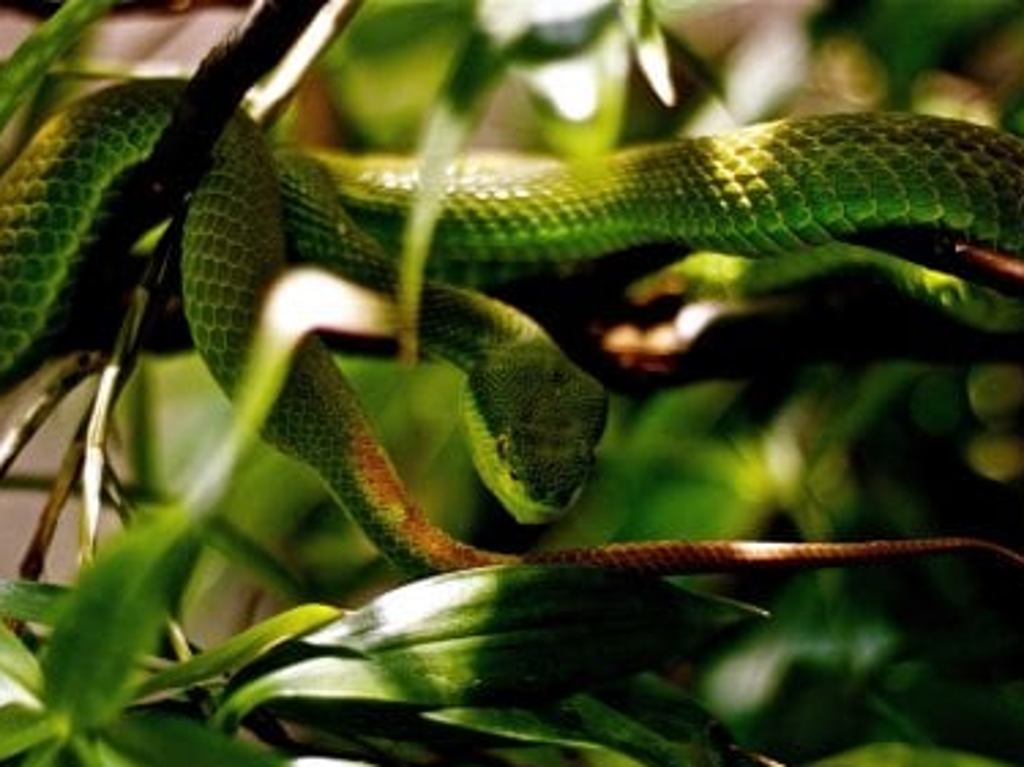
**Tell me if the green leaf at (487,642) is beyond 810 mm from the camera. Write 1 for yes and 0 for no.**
0

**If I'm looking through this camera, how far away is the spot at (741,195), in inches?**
22.3 in.

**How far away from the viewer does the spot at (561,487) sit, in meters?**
0.575 m.

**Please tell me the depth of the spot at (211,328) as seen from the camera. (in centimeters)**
53.6 cm.

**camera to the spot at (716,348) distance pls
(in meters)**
0.571 m.

